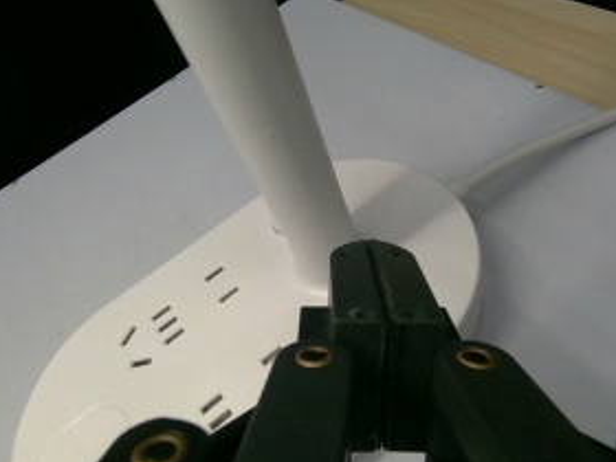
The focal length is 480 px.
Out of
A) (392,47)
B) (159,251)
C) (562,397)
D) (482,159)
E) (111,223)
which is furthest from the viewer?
(392,47)

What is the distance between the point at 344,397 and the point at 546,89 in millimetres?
228

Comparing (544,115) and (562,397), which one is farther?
(544,115)

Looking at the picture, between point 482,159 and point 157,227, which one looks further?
point 157,227

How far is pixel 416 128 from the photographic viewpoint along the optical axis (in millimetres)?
245

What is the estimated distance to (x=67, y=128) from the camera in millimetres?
374

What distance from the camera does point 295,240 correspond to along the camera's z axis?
0.485 ft

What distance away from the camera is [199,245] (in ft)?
0.644

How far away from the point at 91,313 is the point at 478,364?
8.34 inches

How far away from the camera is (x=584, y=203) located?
0.192m

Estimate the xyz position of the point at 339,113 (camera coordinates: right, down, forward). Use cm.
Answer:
(1.8, -6.6, 27.0)

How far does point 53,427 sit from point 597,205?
0.221 meters

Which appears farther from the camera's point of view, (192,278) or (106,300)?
(106,300)

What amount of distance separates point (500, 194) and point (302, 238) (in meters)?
0.107

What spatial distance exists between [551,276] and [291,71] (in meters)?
0.130

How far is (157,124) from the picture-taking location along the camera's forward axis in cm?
31.5

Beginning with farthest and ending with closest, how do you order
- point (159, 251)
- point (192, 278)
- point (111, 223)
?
point (111, 223)
point (159, 251)
point (192, 278)

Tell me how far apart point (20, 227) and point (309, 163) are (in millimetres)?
242

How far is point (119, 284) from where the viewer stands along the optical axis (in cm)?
23.9

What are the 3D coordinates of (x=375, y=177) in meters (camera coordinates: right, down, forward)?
(0.027, -0.021, 0.190)

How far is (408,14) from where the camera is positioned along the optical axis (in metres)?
0.341

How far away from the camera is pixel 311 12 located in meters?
0.346

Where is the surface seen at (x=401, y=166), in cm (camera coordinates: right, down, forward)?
(3.7, -2.6, 19.0)
